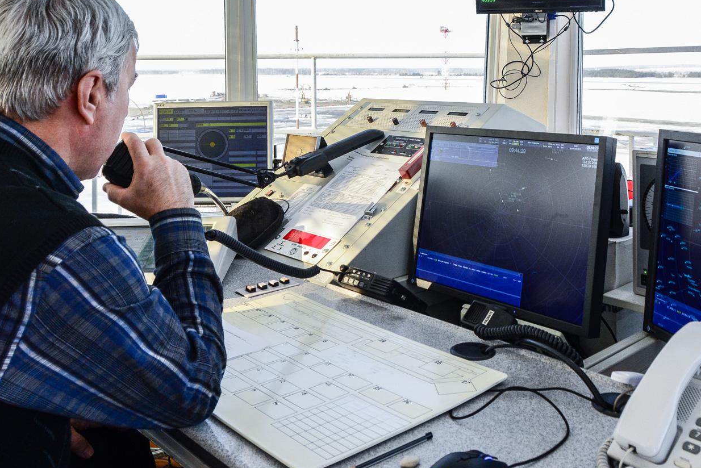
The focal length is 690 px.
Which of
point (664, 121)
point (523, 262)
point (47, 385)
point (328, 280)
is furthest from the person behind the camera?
point (664, 121)

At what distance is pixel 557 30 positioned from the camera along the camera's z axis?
3570 millimetres

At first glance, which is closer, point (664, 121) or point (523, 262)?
point (523, 262)

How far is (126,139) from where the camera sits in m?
1.18

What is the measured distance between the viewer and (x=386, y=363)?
46.6 inches

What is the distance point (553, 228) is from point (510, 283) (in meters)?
0.14

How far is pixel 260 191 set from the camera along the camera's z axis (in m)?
2.12

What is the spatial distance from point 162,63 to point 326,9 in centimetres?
151

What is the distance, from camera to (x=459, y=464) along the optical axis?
80 cm

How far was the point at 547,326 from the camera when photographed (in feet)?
4.24

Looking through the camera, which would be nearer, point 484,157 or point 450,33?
point 484,157

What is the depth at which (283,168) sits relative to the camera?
7.14 feet

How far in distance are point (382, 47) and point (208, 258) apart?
4.46 metres

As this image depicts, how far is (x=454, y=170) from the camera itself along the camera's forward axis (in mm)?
1491

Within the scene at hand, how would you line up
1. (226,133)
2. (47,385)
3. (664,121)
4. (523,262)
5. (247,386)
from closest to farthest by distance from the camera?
(47,385) < (247,386) < (523,262) < (226,133) < (664,121)

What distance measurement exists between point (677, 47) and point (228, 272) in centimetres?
318

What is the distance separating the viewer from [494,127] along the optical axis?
183 cm

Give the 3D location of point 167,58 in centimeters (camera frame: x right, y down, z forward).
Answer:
(-95, -91, 354)

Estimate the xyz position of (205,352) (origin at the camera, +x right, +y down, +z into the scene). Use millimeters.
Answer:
(-200, 163, 947)

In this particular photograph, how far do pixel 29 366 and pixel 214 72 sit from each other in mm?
2651

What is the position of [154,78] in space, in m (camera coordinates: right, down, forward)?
(-1.01, -0.80, 3.52)

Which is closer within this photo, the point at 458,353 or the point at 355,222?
the point at 458,353

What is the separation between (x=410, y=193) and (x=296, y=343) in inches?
22.5
